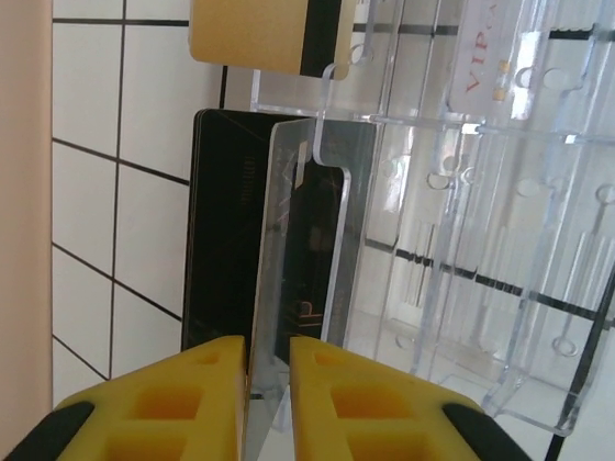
An arrow in the image starts at the black card at pixel (x=225, y=243) and ends at the white VIP card at pixel (x=494, y=33). Ignoring vertical movement, which way does it point, left or right?

right

Shifting the gripper to the camera's left: is that moving closer to the white VIP card at pixel (x=494, y=33)?

no

